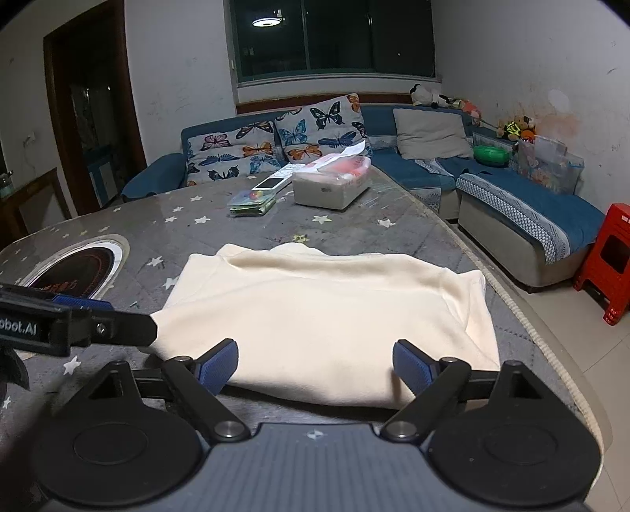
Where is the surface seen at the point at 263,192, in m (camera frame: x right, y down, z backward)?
(-0.087, -0.133, -0.470)

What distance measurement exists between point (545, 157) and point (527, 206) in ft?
1.84

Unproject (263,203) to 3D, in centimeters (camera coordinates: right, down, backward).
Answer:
(-7.9, -10.5, -43.3)

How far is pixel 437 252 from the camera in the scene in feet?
1.04

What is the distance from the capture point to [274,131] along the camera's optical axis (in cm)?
184.0

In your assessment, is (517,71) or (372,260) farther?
(517,71)

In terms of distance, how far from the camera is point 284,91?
219.5 centimetres

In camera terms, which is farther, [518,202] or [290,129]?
[290,129]

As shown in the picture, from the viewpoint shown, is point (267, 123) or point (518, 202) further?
point (267, 123)

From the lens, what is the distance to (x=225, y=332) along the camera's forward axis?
0.683 feet

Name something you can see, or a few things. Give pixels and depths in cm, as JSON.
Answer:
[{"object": "cream garment", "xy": [327, 311], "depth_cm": 21.8}]

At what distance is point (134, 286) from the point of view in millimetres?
308

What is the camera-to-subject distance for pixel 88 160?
228.3 centimetres

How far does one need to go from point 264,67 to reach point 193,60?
876 millimetres

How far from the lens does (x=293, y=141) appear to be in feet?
6.01

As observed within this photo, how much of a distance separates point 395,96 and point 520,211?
1642 mm

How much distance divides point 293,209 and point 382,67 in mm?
2887

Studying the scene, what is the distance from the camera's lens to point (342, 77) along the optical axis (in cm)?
222.3
